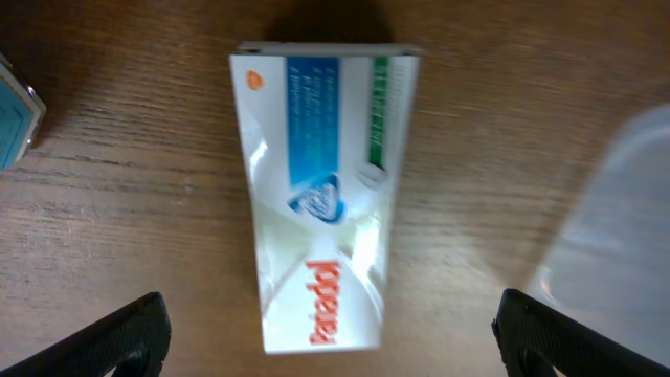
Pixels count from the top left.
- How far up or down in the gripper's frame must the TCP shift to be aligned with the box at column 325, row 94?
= up by 2.2 in
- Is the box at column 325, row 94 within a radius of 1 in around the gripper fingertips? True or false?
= false
